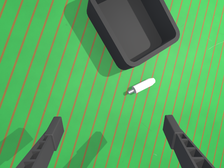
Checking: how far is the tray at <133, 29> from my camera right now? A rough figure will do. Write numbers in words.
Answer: Two hundred thirty-eight millimetres
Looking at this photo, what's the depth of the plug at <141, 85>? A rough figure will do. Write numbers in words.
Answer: Two hundred twenty-nine millimetres
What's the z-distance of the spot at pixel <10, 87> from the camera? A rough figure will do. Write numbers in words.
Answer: One hundred ninety-seven millimetres
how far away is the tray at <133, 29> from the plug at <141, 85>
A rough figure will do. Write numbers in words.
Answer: Ninety millimetres
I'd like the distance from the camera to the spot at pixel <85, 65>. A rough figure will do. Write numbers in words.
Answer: Two hundred twenty-one millimetres
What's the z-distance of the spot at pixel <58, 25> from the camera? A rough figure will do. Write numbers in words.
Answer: Two hundred fourteen millimetres
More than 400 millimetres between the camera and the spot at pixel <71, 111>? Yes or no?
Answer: No
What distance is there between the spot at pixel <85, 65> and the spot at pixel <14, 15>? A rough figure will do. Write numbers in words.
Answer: One hundred twelve millimetres
